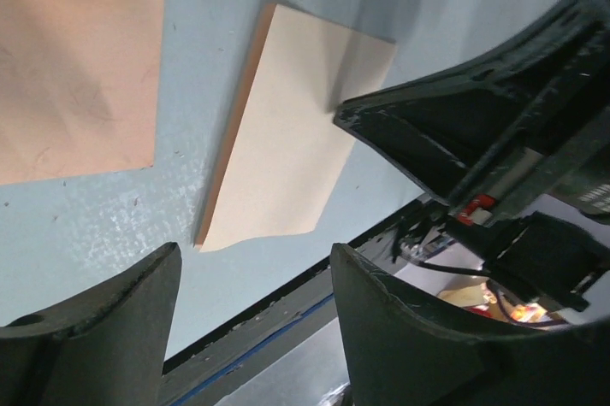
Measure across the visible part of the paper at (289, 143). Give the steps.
Actual span ≈ 13.9 cm
Endpoints: (257, 237), (331, 23)
Span in the image = √((331 − 257)² + (237 − 23)²) = 226 px
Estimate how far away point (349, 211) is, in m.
0.312
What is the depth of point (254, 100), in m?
0.184
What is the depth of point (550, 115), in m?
0.150
